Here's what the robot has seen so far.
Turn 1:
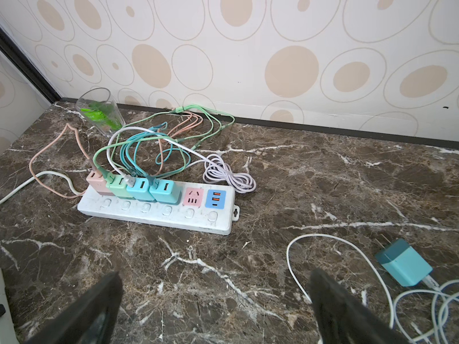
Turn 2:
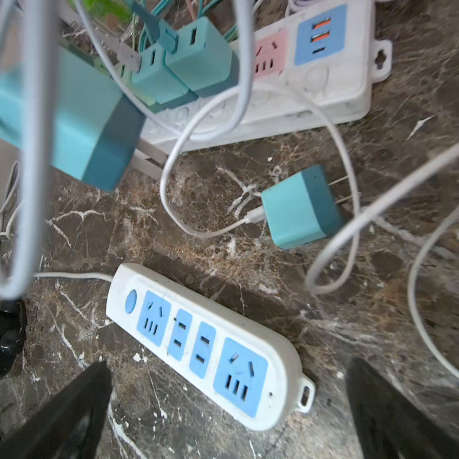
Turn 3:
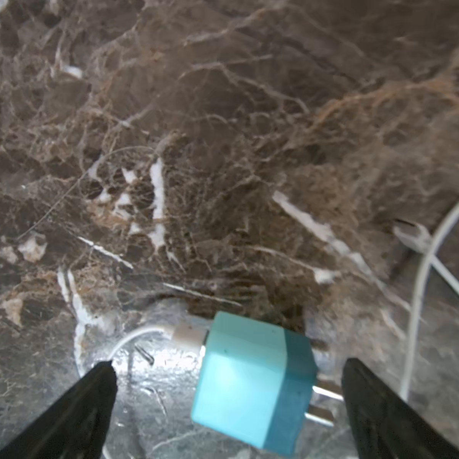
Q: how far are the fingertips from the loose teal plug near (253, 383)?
1.4 centimetres
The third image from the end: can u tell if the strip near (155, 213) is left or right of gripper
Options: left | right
left
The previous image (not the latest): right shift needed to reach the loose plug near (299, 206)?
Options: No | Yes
Yes
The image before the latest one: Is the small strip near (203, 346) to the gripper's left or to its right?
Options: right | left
left
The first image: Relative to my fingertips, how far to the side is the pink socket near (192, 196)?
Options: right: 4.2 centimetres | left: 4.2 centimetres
left: 4.2 centimetres
